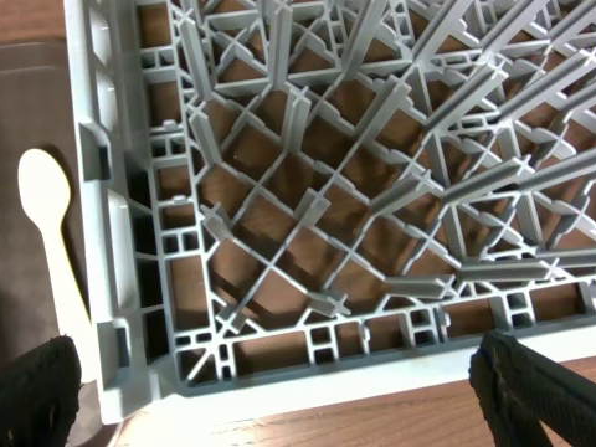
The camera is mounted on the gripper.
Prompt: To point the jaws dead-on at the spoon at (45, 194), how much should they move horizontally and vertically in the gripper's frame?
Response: 15.5 cm left and 2.6 cm down.

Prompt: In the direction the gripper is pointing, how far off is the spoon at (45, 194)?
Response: Approximately 18.6 cm.

